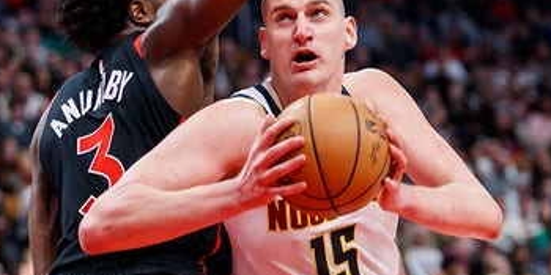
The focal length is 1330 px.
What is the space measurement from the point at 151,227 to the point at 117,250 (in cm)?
17

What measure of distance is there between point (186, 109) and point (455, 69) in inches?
578

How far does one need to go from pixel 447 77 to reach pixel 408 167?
14208mm

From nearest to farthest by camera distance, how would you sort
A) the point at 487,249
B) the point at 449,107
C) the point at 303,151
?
the point at 303,151 < the point at 487,249 < the point at 449,107

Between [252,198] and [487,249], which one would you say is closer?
[252,198]

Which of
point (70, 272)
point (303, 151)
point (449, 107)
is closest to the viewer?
point (303, 151)

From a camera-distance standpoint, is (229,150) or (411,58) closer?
(229,150)

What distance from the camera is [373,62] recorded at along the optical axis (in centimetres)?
1762

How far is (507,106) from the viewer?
18.1m

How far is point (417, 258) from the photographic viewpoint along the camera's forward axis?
43.5ft

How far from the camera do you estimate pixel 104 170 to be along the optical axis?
389 centimetres

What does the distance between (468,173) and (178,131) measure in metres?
0.87

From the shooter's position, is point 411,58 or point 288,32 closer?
point 288,32

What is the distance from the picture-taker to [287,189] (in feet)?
10.6

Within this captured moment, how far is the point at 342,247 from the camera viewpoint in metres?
3.94

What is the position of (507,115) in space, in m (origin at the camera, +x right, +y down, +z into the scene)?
(3.06, -0.29, 17.65)

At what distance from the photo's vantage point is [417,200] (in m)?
3.48

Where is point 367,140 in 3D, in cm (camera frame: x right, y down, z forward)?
(23, 1, 327)

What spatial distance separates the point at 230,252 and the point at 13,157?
26.3ft

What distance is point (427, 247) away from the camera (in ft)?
44.3

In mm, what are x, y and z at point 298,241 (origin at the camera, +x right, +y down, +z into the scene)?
(66, 303, 3890)

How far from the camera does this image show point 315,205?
3.30 metres

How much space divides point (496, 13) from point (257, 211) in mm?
17608
